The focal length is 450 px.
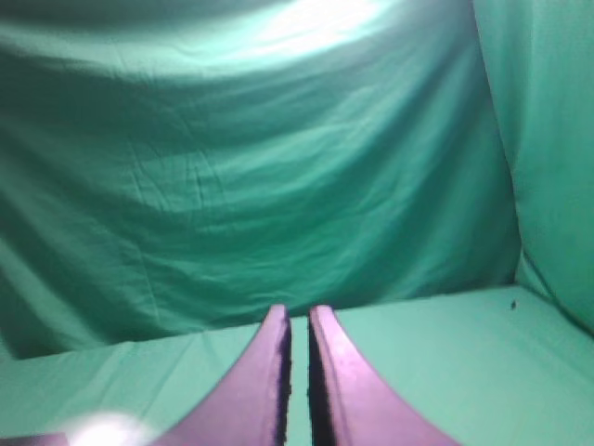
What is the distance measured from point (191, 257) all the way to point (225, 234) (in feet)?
0.243

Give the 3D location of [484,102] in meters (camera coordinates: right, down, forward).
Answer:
(0.266, -0.148, 0.656)

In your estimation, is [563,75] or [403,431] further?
[563,75]

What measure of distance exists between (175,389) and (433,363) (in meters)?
0.340

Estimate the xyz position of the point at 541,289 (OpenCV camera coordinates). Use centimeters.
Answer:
(33.8, 11.6, 64.0)

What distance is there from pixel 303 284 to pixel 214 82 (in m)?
0.341

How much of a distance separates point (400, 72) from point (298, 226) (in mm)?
268

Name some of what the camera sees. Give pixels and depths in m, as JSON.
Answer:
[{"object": "ball", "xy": [107, 433], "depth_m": 0.558}]

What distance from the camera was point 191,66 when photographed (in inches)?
24.68

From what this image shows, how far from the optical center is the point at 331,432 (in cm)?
6.8

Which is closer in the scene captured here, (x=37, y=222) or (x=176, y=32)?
(x=176, y=32)

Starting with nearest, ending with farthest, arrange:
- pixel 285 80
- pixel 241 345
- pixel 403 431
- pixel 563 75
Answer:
1. pixel 403 431
2. pixel 563 75
3. pixel 285 80
4. pixel 241 345

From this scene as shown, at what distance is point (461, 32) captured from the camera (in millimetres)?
625

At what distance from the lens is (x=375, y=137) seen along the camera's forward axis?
2.137ft

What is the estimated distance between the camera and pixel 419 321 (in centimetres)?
65.5

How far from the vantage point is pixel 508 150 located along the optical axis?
0.650 metres

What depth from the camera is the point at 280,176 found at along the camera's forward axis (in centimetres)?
68.0

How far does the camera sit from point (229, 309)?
769mm
